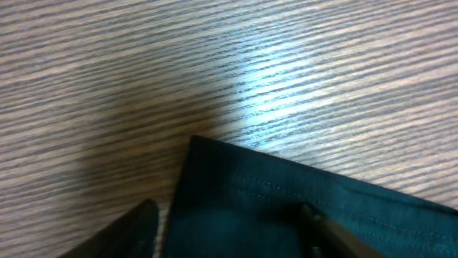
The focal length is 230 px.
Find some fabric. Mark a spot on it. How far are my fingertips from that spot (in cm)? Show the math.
Where the fingertips would meet: pixel (227, 212), depth: about 9.5 cm
Fabric: pixel (244, 187), depth: about 11.2 cm
Ahead = object depth - fingertip depth = 11.2 - 9.5 = 1.7 cm
Right of the fingertips: about 0.8 cm
Down from the fingertips: about -0.6 cm
Distance = sqrt(ahead^2 + right^2 + down^2) = sqrt(1.7^2 + 0.8^2 + (-0.6)^2) = 2.0 cm
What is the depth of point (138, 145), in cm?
10.7
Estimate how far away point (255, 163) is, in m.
0.11
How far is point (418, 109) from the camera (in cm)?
11.7
